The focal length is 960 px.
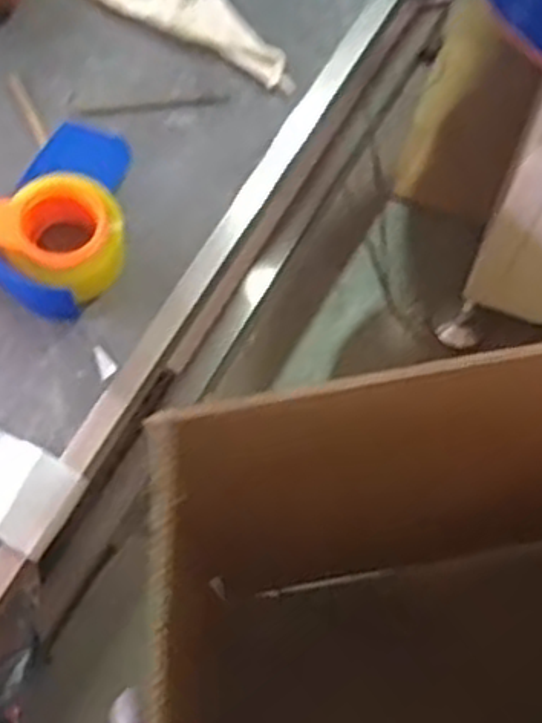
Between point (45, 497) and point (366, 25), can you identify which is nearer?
point (45, 497)

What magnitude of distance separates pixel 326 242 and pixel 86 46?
486mm

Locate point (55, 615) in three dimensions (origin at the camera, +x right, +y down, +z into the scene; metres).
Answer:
(-0.251, 0.296, 1.096)

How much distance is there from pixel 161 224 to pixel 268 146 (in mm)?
134

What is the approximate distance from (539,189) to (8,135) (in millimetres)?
565

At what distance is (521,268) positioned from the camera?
3.810 feet

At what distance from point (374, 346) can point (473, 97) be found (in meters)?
0.41

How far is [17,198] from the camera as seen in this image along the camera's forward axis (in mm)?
865

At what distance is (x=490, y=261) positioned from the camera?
3.907ft

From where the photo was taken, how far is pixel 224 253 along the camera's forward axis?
91.8cm

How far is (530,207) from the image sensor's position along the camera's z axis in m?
1.10

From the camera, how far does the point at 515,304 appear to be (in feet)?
4.02

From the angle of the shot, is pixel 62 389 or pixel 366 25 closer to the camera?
pixel 62 389

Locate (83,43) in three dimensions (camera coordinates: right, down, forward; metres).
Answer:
(-0.190, -0.320, 1.005)

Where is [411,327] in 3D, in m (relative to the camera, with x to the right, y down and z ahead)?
(0.200, -0.047, 1.388)

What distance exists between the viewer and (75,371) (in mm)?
880

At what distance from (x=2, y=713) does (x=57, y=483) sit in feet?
1.09

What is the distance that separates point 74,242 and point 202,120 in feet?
0.62

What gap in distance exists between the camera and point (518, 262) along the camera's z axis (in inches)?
45.67

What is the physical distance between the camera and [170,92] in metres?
0.99
